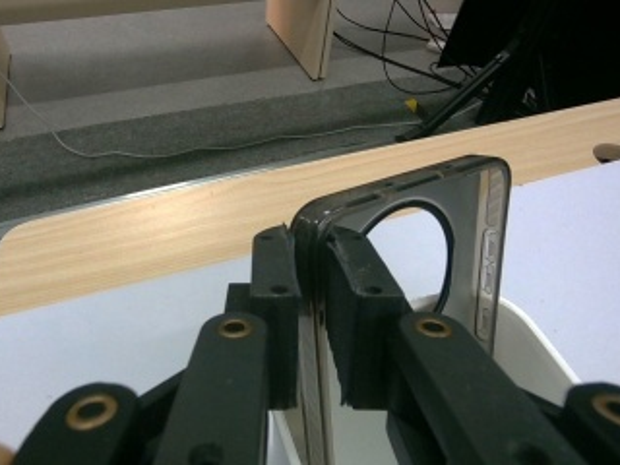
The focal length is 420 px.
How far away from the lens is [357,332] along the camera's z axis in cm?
7.8

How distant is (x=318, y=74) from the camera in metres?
1.701

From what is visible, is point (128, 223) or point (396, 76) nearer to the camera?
point (128, 223)

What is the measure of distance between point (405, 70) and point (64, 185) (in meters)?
1.421

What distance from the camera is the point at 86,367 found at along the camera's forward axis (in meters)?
0.219

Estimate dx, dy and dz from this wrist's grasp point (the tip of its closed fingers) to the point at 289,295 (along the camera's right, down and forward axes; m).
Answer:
(-0.003, 0.004, -0.035)

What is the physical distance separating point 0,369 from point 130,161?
1226mm

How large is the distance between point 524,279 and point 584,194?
122 millimetres

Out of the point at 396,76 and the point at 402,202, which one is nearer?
the point at 402,202

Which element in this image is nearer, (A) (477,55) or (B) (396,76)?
(A) (477,55)

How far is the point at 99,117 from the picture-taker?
1.460 meters

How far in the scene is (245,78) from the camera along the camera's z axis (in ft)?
5.571

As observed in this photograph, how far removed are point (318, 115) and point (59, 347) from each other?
1.444 meters

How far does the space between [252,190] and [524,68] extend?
131.2cm

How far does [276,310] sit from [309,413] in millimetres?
42

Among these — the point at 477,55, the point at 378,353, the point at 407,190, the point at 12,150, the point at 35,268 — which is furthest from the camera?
the point at 477,55

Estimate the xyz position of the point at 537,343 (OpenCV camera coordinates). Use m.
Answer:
(0.071, 0.035, 0.138)

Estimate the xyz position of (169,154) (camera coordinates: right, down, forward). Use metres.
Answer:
(-0.467, -0.261, 1.361)

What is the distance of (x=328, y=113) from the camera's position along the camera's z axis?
1.586m

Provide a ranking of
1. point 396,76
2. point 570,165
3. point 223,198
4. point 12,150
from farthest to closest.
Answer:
point 396,76 > point 12,150 > point 570,165 > point 223,198

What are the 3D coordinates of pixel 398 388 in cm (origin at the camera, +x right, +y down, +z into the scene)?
(1.5, 2.6, 7.3)

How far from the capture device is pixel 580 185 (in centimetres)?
36.8

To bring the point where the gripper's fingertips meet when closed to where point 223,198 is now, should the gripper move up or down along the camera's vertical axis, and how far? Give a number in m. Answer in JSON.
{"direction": "up", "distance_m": 0.036}

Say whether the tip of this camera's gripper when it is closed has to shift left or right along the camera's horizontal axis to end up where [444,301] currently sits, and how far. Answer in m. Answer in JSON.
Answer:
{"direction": "right", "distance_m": 0.043}

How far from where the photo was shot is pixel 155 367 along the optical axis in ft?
0.735

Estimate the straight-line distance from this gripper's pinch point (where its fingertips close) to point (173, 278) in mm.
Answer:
173

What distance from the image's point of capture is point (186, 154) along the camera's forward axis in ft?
4.491
